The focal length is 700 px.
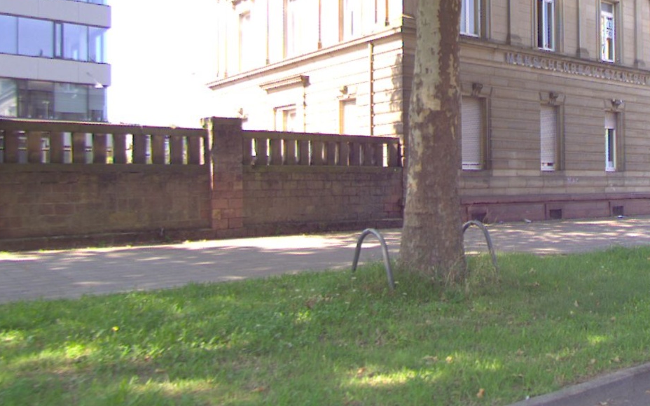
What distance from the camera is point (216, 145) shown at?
1572 cm

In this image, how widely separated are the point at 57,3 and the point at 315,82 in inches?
1210

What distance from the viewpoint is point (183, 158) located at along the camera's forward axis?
15633 millimetres

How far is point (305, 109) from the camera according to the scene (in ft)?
75.2

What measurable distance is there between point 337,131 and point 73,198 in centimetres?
896

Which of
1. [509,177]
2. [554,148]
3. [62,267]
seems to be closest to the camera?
[62,267]

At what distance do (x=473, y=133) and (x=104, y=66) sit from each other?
3444 centimetres

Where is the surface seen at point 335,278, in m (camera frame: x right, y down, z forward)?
(0.14, 0.85, 8.19)

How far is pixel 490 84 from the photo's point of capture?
20.1m

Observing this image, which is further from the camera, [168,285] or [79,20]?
[79,20]

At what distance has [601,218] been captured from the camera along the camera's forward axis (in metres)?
21.1

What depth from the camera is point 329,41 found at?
21.9 metres

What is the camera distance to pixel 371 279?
7.91 m

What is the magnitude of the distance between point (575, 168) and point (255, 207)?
11.6 m

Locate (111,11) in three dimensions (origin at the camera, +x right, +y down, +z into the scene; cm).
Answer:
(-1398, -1229, 4848)

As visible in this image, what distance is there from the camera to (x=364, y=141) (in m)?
18.2

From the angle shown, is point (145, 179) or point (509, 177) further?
point (509, 177)

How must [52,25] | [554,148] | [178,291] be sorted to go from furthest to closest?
[52,25] > [554,148] > [178,291]

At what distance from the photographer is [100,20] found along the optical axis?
4821 cm

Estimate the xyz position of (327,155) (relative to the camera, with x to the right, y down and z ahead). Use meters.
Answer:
(0.09, -1.15, 17.62)

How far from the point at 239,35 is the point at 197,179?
1325 cm

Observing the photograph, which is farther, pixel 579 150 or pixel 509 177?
pixel 579 150

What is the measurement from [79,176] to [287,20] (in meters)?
12.0
